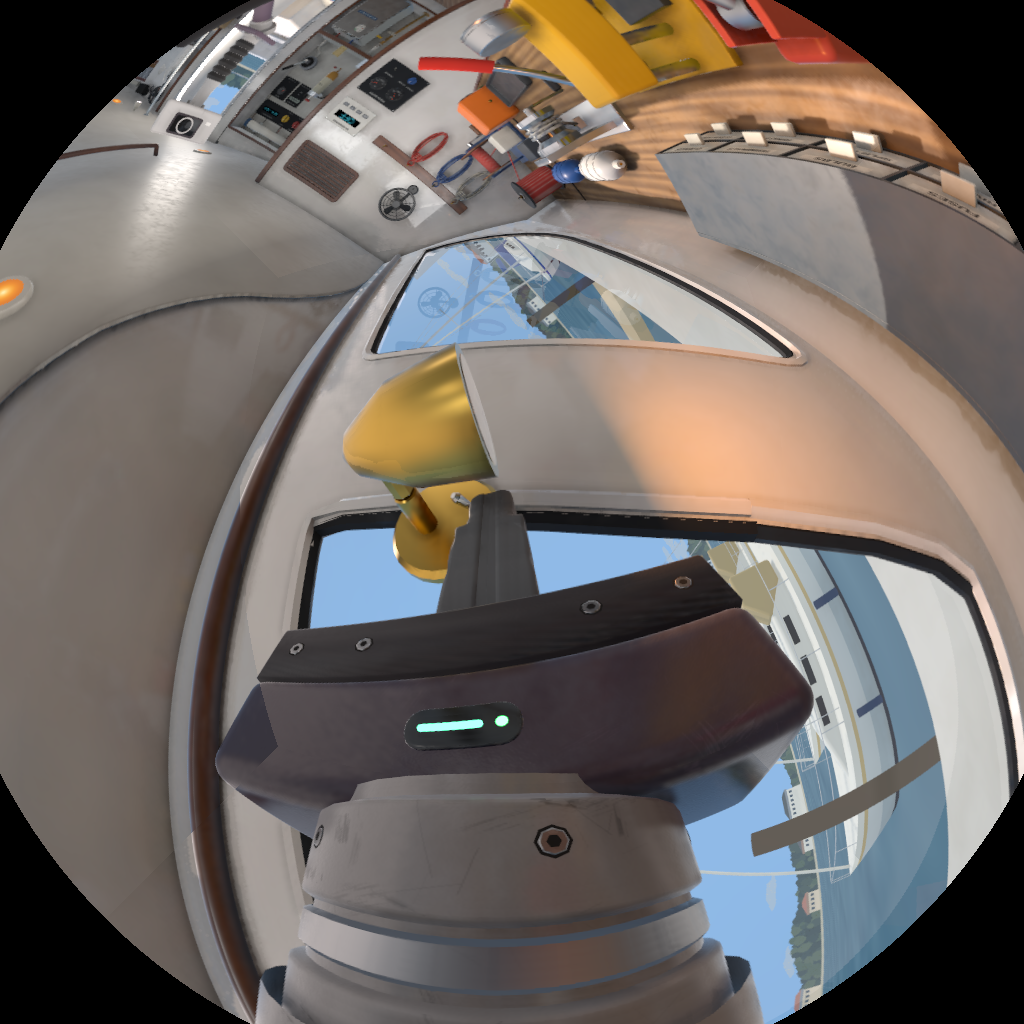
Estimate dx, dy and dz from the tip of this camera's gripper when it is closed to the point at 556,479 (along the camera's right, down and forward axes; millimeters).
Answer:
(41, -24, 63)

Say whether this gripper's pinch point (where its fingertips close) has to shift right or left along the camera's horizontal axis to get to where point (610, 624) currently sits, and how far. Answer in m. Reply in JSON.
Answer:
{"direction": "right", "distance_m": 0.028}

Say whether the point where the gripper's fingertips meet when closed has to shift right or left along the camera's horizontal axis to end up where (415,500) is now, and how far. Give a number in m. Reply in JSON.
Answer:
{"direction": "left", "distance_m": 0.049}

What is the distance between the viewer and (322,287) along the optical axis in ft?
2.75

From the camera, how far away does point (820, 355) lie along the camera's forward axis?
27.5 cm

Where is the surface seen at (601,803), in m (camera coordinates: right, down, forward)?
(0.010, 0.034, 0.029)

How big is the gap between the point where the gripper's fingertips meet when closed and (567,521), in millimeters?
62

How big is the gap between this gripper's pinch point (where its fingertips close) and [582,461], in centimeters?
9.9

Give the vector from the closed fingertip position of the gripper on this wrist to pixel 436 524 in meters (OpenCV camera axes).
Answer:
(-0.042, 0.008, 0.043)

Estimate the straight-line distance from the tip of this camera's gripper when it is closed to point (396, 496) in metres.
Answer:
0.06

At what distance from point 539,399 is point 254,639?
13.21 inches

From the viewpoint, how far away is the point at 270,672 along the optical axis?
62 mm

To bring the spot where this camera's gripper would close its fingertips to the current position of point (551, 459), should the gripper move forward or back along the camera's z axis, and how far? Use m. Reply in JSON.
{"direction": "forward", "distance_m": 0.076}

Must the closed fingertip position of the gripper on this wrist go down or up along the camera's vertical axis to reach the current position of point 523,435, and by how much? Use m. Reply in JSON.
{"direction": "up", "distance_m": 0.065}

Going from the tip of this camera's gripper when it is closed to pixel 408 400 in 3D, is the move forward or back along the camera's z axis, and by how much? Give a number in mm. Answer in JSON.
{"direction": "back", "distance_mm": 46}

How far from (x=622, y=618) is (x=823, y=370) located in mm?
430

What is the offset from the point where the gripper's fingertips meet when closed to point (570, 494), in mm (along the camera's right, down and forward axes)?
(48, -12, 45)

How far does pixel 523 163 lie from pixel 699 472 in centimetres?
195.9

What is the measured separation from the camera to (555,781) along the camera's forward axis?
34 mm

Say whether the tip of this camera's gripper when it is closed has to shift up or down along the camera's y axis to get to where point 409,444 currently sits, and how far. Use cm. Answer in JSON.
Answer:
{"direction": "up", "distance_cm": 3.0}
